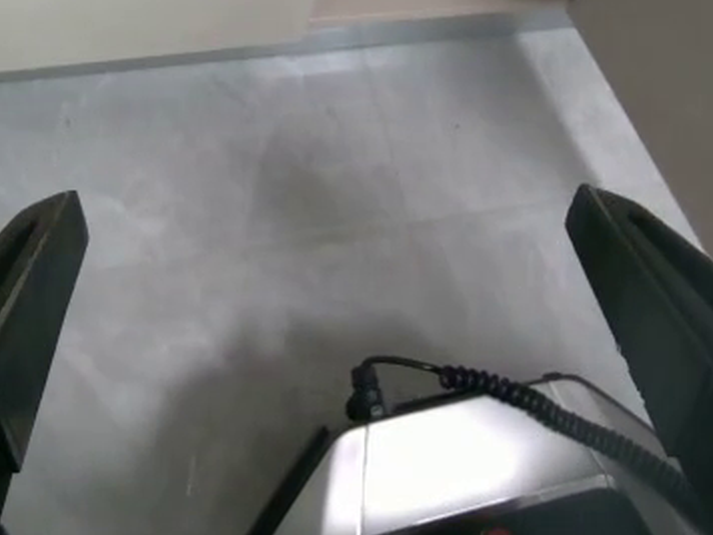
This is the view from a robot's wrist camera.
Q1. What's the depth to the spot at pixel column 25, row 105?
A1. 74.8 cm.

Q2. I want the one farther from the camera, the spot at pixel column 617, row 463 or the spot at pixel column 429, row 73.
A2. The spot at pixel column 429, row 73.

Q3. Work out how far the spot at pixel column 697, row 99 is from the spot at pixel column 617, row 463.
A3. 43.6 cm.

